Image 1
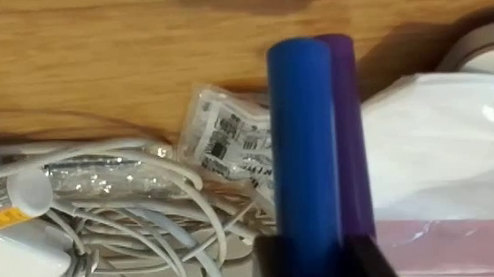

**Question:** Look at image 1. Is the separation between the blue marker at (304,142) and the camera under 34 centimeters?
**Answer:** yes

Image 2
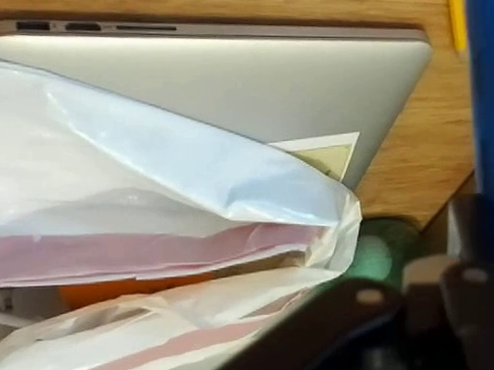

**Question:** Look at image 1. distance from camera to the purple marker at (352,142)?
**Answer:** Its depth is about 20.2 centimeters.

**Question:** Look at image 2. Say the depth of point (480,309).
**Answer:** Its depth is about 10.9 centimeters.

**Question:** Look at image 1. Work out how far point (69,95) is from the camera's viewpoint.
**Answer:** Around 24.2 centimeters.

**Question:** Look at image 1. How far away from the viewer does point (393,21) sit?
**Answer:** Around 21.3 centimeters.

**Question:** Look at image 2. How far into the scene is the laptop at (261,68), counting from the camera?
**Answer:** It's about 37.2 centimeters away.

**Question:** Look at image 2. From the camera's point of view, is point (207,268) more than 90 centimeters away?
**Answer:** no

